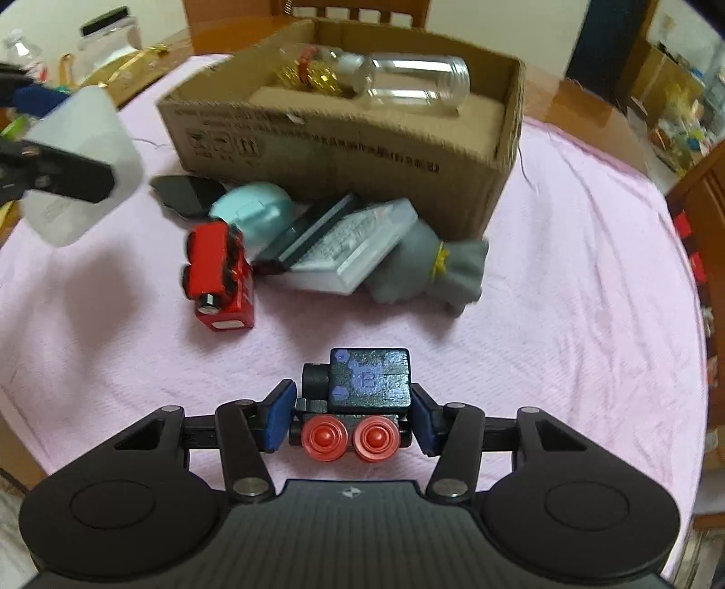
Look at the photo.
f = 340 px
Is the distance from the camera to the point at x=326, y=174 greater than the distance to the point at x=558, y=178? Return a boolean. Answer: False
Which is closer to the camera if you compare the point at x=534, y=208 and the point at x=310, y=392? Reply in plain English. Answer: In the comparison between the point at x=534, y=208 and the point at x=310, y=392, the closer to the camera is the point at x=310, y=392.
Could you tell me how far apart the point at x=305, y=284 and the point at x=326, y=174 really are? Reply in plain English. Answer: A straight line from the point at x=305, y=284 to the point at x=326, y=174 would be 8.2 centimetres long.
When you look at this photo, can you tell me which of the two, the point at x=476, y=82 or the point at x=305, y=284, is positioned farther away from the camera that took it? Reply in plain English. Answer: Of the point at x=476, y=82 and the point at x=305, y=284, the more distant from the viewpoint is the point at x=476, y=82.
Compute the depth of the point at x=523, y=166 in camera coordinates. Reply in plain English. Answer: Looking through the camera, the point at x=523, y=166 is about 26.7 centimetres away.
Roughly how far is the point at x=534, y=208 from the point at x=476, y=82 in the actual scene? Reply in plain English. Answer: Measured in 3D, the distance from the point at x=534, y=208 to the point at x=476, y=82 is 18.3 centimetres.
